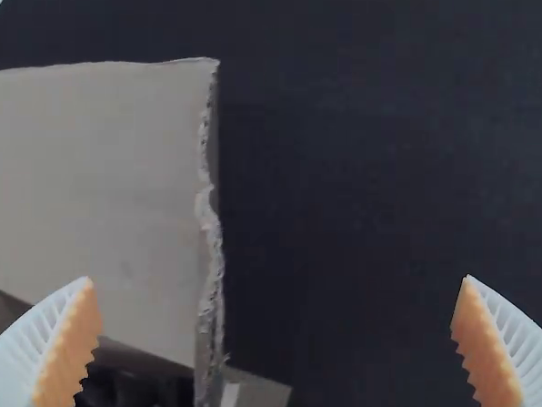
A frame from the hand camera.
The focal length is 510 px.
So which is further, the point at 121,307 or the point at 12,48? -> the point at 12,48
The point at 499,271 and the point at 468,36: which one is nearer to the camera? -> That's the point at 499,271.
Give the depth of the point at 369,172 relative to the camera. -> The depth is 12.5 inches.
depth from camera for the point at 486,316 -> 4.3 inches or so.
Along the viewing direction, how far away is the point at 340,171? -> Depth: 12.8 inches.
How far is the point at 369,172 to the point at 121,307? -> I'd say 7.1 inches.
